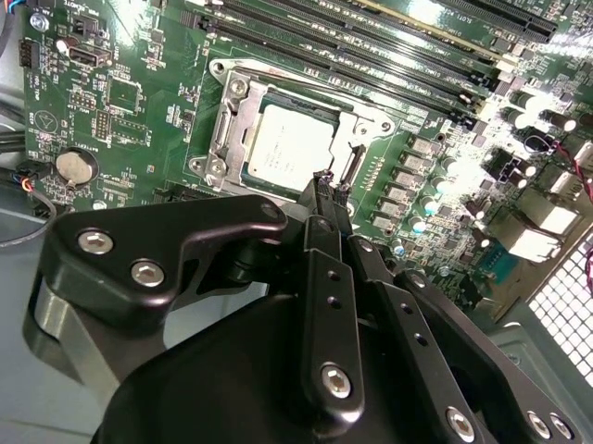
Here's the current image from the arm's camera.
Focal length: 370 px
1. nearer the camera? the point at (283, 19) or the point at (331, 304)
The point at (331, 304)
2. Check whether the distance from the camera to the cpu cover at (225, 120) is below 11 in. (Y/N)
Y
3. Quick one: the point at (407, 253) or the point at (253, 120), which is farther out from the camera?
The point at (407, 253)
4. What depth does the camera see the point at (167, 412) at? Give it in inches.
2.2 in
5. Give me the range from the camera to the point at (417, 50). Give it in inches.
7.1 in
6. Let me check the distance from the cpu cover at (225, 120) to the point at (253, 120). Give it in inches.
0.6 in
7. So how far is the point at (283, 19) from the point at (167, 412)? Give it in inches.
6.8 in
